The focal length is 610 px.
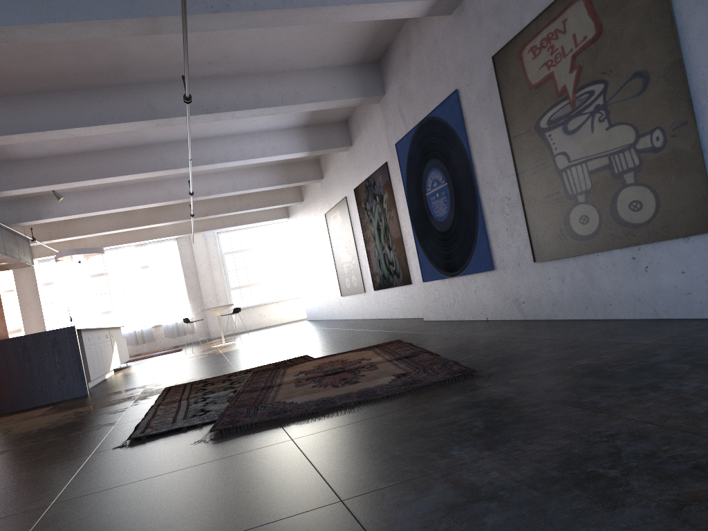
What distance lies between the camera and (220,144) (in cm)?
1134

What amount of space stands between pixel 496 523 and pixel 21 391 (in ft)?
27.1

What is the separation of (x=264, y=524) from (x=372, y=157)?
9.56m

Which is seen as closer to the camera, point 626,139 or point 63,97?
point 626,139

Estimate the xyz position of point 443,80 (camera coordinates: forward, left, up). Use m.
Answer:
(7.30, -0.75, 2.36)

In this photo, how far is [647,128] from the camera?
4.38 m

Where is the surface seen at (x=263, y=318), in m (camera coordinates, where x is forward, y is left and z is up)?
(22.75, 4.34, -1.47)

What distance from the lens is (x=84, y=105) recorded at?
26.3ft

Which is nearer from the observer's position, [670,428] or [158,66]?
[670,428]

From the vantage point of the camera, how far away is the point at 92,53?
7.10 meters

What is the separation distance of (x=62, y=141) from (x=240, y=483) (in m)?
9.23

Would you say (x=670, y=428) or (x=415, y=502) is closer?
(x=415, y=502)

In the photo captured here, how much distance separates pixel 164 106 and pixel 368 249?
17.0ft

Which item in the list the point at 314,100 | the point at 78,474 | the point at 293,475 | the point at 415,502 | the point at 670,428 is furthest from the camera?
the point at 314,100

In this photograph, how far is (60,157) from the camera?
10.5 meters

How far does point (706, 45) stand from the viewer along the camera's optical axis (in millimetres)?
3807

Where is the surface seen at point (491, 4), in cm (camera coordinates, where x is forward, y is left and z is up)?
(602, -109, 270)

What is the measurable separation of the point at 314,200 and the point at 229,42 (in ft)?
28.7

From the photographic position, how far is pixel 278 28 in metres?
7.41

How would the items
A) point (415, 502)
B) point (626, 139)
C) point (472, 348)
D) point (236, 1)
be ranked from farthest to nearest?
point (236, 1)
point (472, 348)
point (626, 139)
point (415, 502)

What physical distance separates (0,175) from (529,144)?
897 cm

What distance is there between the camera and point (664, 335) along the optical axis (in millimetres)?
3872

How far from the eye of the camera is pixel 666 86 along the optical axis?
13.6 ft
